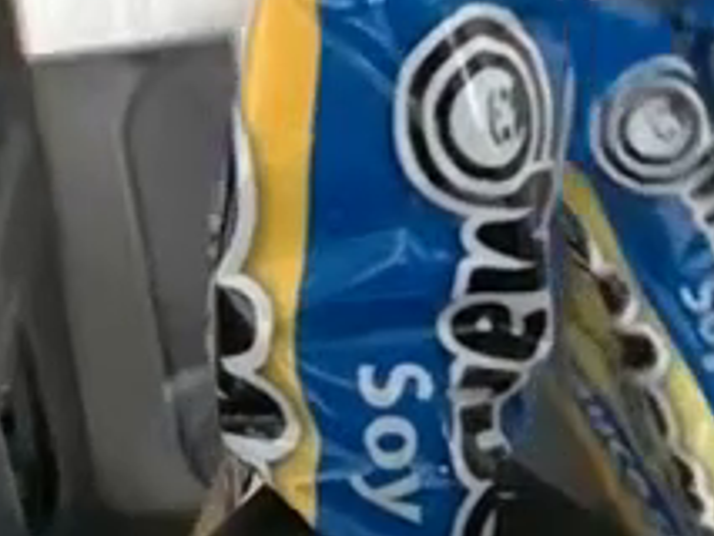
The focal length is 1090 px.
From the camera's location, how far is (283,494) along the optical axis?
87mm

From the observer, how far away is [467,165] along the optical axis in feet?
0.277

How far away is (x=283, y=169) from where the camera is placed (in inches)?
3.36

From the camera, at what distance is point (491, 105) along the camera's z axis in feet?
0.278

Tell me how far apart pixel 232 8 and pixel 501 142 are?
170mm

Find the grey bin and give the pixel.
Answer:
[48, 209]

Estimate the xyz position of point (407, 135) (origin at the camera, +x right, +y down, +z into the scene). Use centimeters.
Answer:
(0.4, -1.0, 8.4)

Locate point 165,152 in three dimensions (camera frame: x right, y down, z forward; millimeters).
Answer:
(-46, -27, 256)

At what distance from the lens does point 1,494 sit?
0.680 ft

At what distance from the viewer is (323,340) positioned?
0.280 feet

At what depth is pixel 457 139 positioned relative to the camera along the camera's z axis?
8.4 cm

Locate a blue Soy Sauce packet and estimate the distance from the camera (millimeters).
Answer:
(367, 209), 85 millimeters

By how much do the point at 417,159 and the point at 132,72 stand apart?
0.181m

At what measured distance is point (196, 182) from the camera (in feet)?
0.844
